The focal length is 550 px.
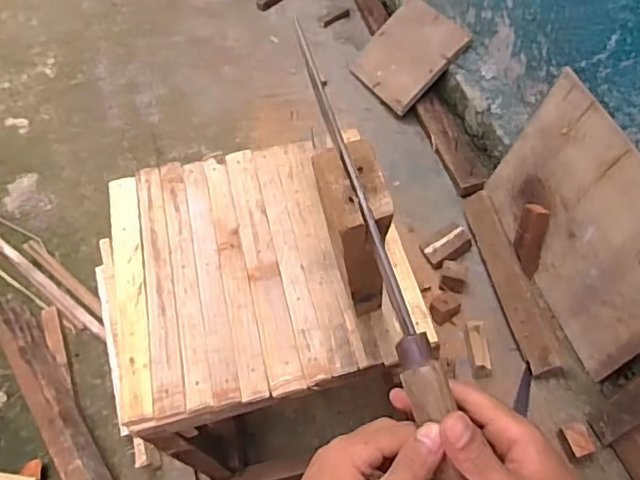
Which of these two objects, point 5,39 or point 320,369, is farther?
point 5,39

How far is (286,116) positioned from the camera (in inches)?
59.20

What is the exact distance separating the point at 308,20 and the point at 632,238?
3.696 ft

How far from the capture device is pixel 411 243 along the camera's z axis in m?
1.213

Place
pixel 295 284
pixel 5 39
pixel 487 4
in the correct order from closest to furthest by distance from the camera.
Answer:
pixel 295 284 → pixel 487 4 → pixel 5 39

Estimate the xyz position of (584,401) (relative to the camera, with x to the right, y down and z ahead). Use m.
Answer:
(0.507, 0.308, 0.978)

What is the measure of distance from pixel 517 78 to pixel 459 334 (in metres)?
0.618

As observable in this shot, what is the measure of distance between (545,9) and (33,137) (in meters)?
1.280

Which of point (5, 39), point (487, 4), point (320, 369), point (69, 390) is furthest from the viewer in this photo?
point (5, 39)

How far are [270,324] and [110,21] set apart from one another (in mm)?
1459

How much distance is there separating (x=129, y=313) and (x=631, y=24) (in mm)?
868

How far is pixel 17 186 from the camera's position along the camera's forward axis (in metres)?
1.463

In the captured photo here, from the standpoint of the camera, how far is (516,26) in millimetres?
1193

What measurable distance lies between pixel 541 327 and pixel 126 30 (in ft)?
4.836

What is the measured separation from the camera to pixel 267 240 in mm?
772

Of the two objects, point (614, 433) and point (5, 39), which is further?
point (5, 39)

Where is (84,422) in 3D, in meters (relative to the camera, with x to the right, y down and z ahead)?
(-0.431, 0.343, 1.064)

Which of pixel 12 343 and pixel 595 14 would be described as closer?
pixel 595 14

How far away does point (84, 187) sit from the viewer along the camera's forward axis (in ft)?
4.682

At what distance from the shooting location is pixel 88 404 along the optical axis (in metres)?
1.099

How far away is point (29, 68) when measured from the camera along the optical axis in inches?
67.53

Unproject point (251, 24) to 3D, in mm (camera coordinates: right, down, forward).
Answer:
(-189, -621, 1718)

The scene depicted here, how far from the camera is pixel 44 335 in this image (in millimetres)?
1174
